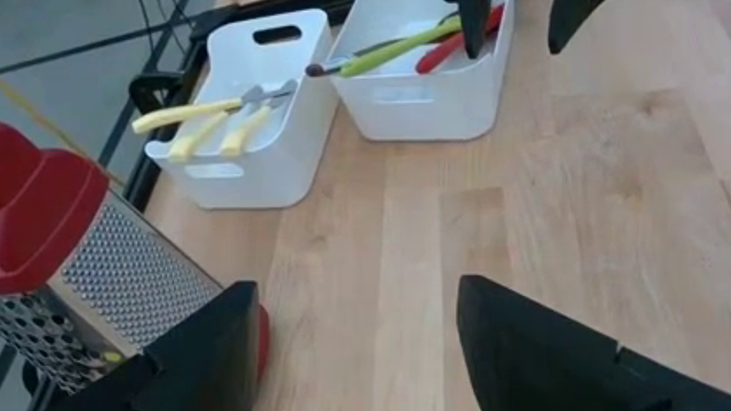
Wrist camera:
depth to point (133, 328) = 29.6 cm.
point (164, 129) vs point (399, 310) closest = Point (399, 310).
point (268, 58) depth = 58.5 cm.
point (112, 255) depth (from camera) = 28.2 cm.
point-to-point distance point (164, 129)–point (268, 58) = 13.2 cm.
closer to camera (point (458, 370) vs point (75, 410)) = Point (75, 410).
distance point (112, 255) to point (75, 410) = 24.6 cm.
